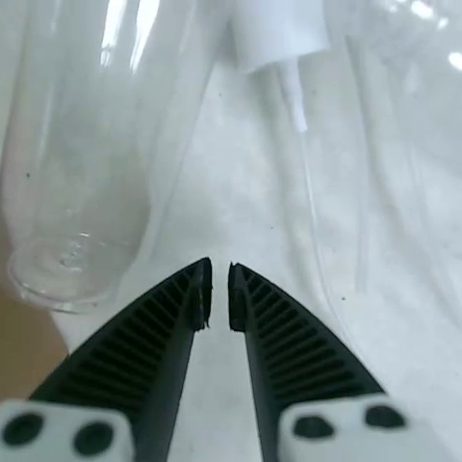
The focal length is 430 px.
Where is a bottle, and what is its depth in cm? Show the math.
Pixel: (109, 69)
Endpoints: (6, 130), (179, 161)
Apparent size = √((179 − 6)² + (161 − 130)²) = 176 px
Physical size ≈ 5.5 cm
Depth = focal length × physical size / apparent size = 430 × 5.5 / 176 = 13.4 cm
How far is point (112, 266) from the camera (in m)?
0.15
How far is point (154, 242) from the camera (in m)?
0.15
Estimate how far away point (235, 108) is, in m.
0.14
